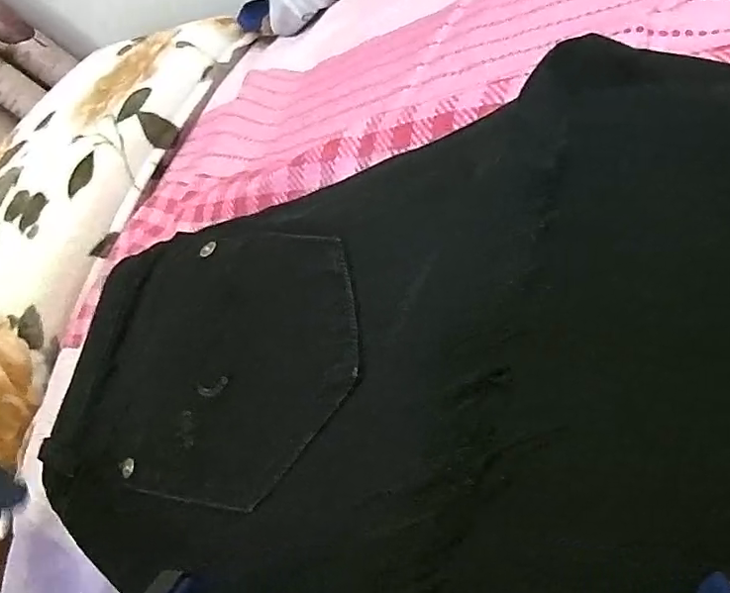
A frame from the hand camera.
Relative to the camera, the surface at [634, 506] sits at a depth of 116 millimetres.
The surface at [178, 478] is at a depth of 239 millimetres.
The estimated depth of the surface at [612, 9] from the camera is 252 millimetres.
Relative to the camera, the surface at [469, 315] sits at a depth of 180 millimetres.
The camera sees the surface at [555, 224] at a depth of 170 millimetres.
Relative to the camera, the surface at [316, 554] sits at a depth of 173 millimetres.
